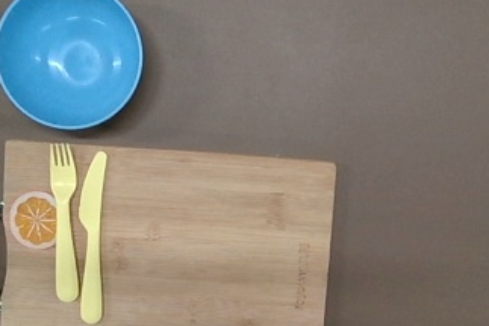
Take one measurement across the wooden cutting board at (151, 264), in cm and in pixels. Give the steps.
Physical size ≈ 32.1 cm
Endpoints: (6, 255), (326, 275)
Size in the image = √((326 - 6)² + (275 - 255)²) = 321 px
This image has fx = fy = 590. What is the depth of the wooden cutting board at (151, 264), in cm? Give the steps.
Distance = focal length · physical size / size in the image = 590 · 32.1 / 321 = 59.0 cm
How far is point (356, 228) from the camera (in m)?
0.605
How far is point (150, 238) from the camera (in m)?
0.587
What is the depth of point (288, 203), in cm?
59.0
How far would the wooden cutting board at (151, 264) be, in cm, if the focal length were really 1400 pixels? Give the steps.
Distance = focal length · physical size / size in the image = 1400 · 32.1 / 321 = 140.0 cm
